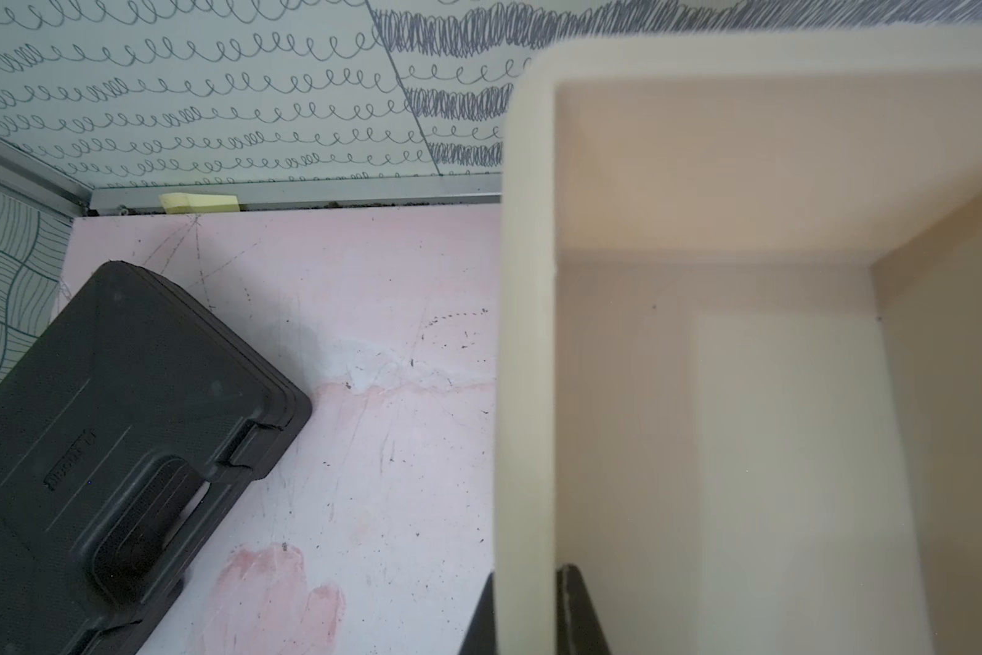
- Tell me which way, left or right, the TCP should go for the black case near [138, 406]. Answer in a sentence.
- It's left for the black case near [138, 406].
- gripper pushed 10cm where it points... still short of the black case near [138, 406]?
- yep
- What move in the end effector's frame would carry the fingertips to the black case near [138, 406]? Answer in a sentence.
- Go 27.7cm left, 7.2cm down and 18.5cm forward.
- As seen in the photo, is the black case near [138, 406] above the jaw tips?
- Yep.
